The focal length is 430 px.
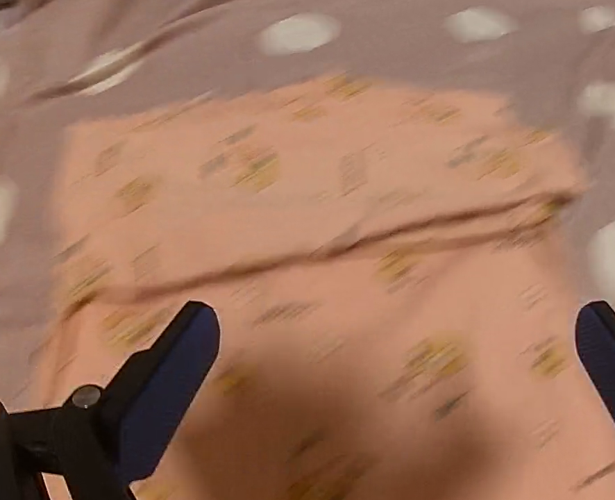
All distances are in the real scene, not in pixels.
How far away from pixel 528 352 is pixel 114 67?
40.1 centimetres

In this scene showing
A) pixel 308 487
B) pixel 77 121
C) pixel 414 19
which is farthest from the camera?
pixel 414 19

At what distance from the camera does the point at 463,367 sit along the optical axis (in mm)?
210

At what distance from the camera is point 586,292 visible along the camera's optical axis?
227 millimetres

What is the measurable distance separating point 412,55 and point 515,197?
7.28 inches

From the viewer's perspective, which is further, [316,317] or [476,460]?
[316,317]

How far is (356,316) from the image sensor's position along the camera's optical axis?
0.23 m

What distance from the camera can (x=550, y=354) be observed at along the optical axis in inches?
8.23

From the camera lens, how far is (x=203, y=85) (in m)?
0.34

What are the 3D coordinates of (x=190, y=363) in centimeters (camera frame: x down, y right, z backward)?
(2.8, -2.9, -9.8)

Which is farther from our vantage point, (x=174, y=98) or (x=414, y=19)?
(x=414, y=19)

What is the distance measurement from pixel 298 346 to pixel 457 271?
0.329ft

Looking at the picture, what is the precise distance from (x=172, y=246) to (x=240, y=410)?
0.09m

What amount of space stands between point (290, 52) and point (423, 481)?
13.52 inches

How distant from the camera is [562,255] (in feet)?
0.76

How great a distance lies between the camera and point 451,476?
0.18 metres

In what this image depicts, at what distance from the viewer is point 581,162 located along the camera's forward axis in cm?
27.9

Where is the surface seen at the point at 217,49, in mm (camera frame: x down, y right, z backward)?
(-177, -90, -355)

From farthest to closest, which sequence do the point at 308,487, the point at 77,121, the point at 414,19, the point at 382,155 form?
the point at 414,19, the point at 77,121, the point at 382,155, the point at 308,487

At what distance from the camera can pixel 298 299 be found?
0.763ft

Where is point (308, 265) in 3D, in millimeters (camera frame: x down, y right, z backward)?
(9, 0, -243)

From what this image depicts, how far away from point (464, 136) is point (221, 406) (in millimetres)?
242
